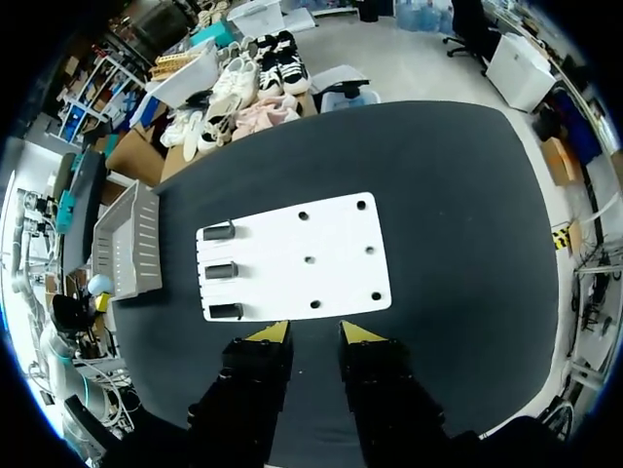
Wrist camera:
Q1. Can you tell how far the surface at [147, 301] is from the camera? [m] Just the number.
A1. 0.351

Q2. Can you tell how far the surface at [159, 164] is from the camera? [m] Just the number.
A2. 1.080

Q3. Can you tell how far the board at pixel [321, 249] is from the camera? [m] Just the number.
A3. 0.275

Q4. Can you tell how far the surface at [352, 99] is from the camera? [m] Just the number.
A4. 0.900

Q5. Can you tell how far the surface at [233, 113] is from the camera? [m] Just the number.
A5. 0.581

